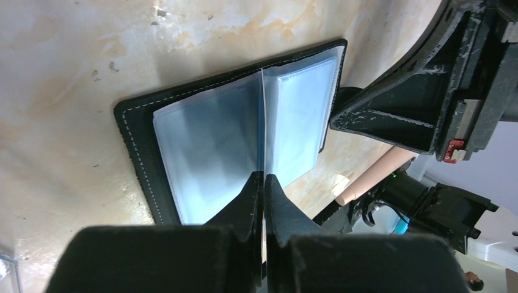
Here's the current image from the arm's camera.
I need the approach-axis distance from the fingertips to the floppy black bifold card holder near [270, 77].
Answer:
4.2 cm
Sideways, where's the floppy black bifold card holder near [270, 77] compared to the fingertips?
Answer:
0.4 cm right
